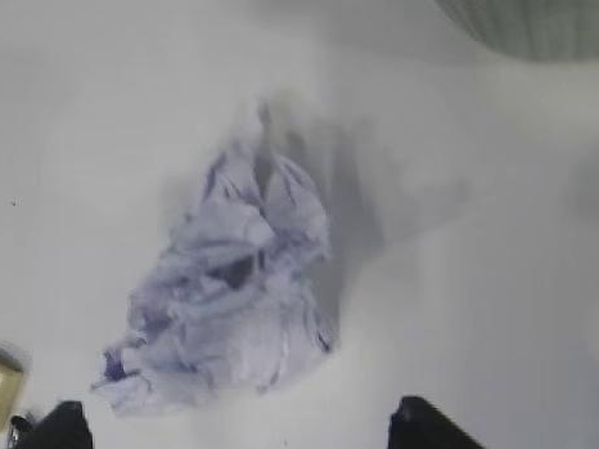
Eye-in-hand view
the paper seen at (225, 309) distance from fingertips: 8.5 cm.
